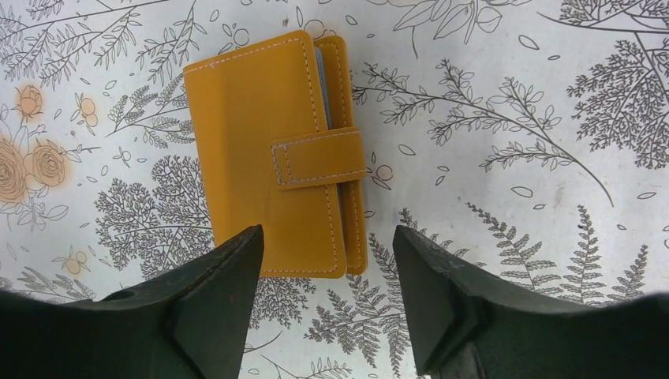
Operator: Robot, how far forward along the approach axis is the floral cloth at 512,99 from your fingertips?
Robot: 1.4 in
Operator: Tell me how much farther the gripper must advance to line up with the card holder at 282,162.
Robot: 0.9 in
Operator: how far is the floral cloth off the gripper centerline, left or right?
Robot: right: 2.9 in
